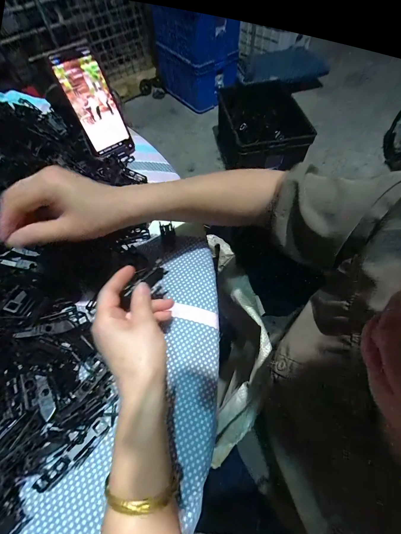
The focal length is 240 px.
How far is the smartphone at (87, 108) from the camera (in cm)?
39.9
